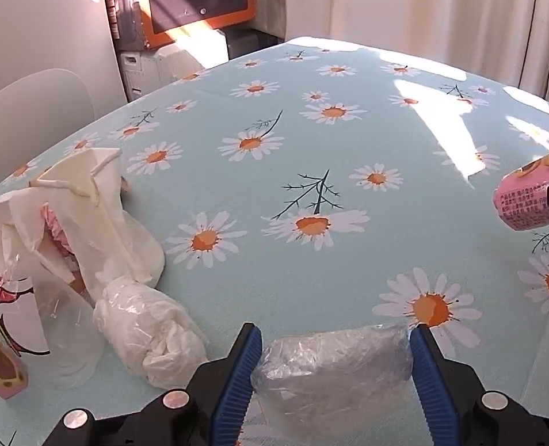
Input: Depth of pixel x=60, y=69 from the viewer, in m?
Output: 0.693 metres
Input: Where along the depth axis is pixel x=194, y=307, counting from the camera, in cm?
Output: 20.5 centimetres
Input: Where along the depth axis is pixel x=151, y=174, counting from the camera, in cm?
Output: 32.4 centimetres
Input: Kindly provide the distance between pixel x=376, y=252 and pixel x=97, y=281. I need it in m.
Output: 0.177 metres
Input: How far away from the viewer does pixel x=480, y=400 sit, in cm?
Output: 6.5 centimetres
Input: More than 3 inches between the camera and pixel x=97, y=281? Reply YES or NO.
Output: YES
